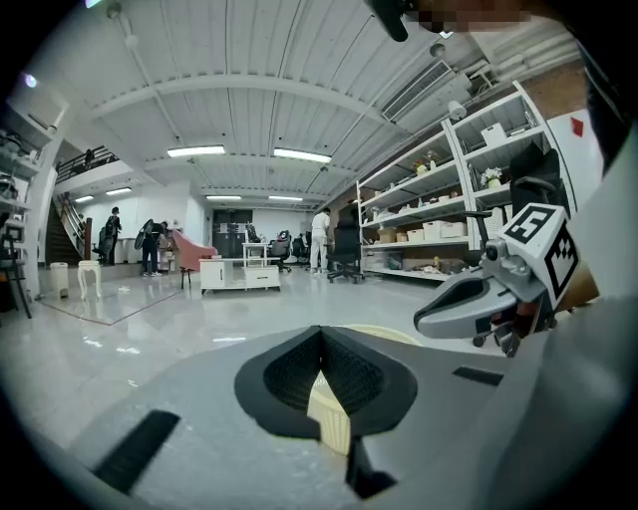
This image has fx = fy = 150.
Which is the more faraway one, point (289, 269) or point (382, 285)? point (289, 269)
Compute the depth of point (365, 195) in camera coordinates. 3.71 metres
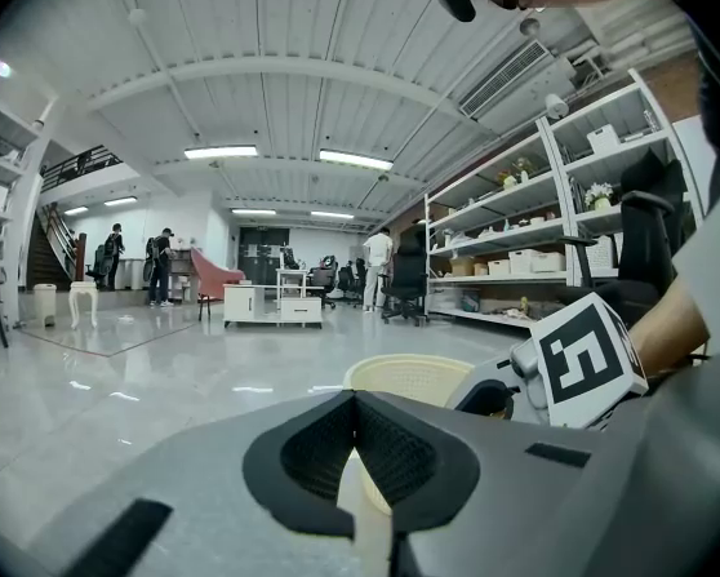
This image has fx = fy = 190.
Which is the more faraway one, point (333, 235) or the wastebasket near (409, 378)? point (333, 235)
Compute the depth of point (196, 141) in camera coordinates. 2.25 metres
